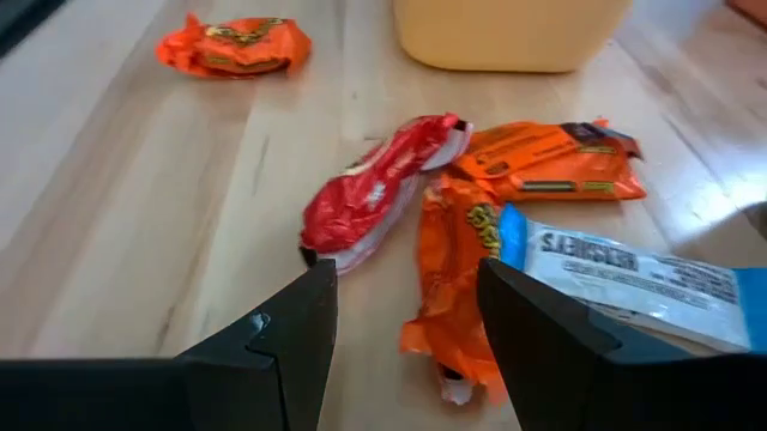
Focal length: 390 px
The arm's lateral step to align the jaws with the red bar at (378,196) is 12 millimeters to the left.
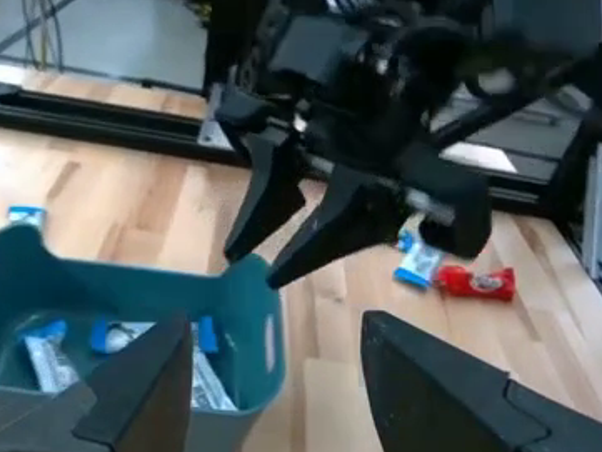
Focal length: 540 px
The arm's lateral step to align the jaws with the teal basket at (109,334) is 100 millimeters to the left.
